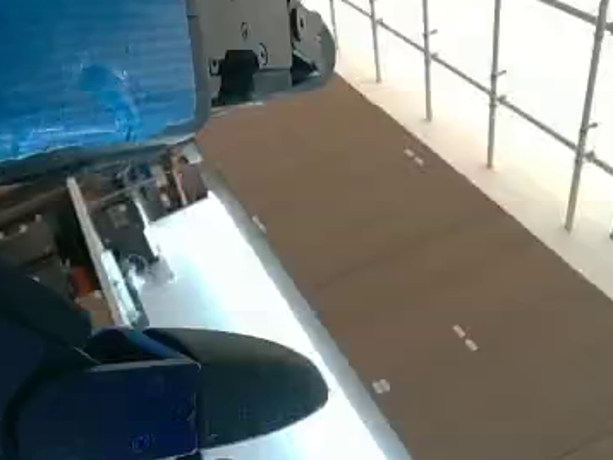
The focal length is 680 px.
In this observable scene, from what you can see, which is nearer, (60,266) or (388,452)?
(388,452)

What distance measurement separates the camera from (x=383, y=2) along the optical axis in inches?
156.23

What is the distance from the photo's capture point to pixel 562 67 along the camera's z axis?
9.914 ft

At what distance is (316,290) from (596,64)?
1425mm

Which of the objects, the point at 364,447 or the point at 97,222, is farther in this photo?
the point at 97,222

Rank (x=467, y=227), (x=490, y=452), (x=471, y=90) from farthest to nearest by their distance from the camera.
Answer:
1. (x=471, y=90)
2. (x=467, y=227)
3. (x=490, y=452)

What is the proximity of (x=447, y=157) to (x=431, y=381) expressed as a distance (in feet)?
5.23

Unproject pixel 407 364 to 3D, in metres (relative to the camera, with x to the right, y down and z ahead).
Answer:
(0.321, 0.437, 2.228)

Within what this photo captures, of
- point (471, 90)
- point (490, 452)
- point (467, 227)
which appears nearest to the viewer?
point (490, 452)

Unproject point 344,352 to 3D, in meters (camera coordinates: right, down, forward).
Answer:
(0.122, 0.414, 2.291)

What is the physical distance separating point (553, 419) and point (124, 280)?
1.77 m

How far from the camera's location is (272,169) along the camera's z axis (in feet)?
10.06

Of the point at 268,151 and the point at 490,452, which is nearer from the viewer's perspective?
the point at 490,452

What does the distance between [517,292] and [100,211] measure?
1.80 meters

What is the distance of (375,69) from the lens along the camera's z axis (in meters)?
4.15

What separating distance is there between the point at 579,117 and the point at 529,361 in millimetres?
1316

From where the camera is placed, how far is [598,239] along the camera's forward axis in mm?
2957

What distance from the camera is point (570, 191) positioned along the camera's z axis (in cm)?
310.2

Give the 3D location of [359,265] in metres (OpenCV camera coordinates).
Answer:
(0.192, 0.134, 2.576)

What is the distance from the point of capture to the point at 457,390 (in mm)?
2133

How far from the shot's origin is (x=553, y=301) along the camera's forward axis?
2.33 meters

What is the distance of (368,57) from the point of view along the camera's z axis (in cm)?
424.4

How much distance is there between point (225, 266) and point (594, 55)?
66.96 inches
